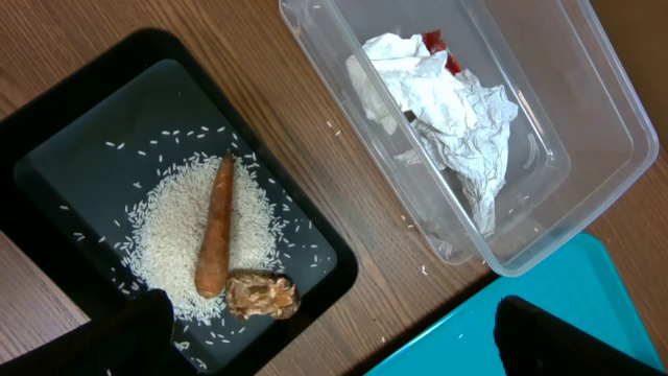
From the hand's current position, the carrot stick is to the left.
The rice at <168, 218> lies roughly 0.251 m from the fingertips.
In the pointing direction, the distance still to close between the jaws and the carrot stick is 0.159 m.
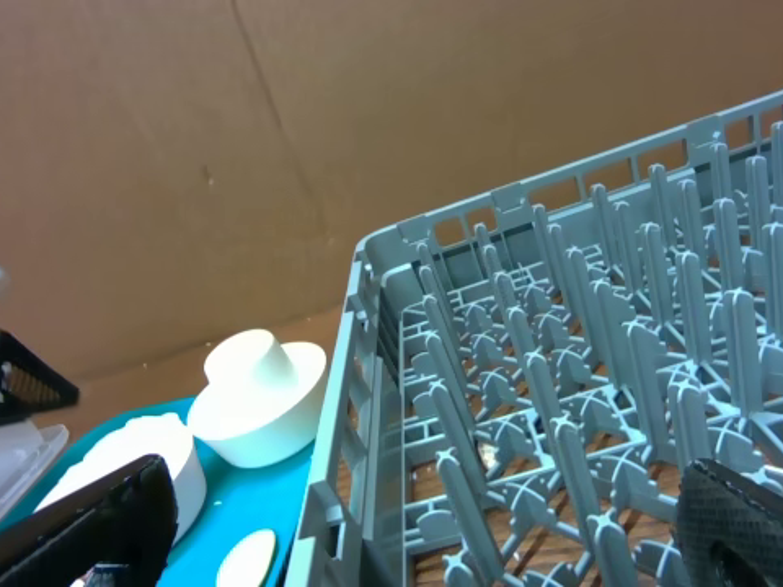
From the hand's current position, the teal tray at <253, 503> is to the left.
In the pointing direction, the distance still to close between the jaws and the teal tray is 0.211 m.
